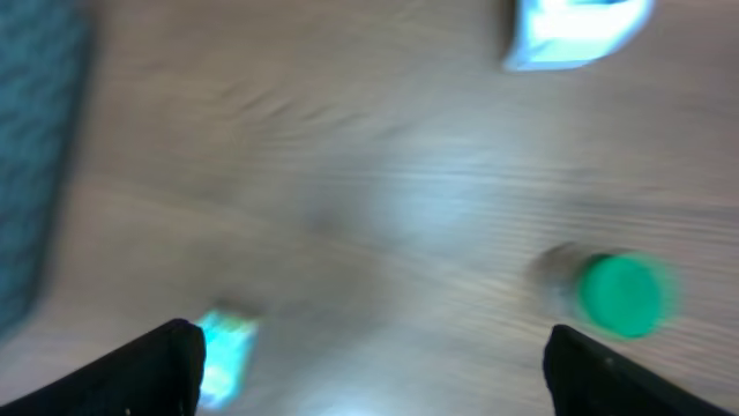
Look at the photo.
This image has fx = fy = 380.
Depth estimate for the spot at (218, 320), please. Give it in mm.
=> About 362 mm.
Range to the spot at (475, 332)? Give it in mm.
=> About 368 mm from the camera.
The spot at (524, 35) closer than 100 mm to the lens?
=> no
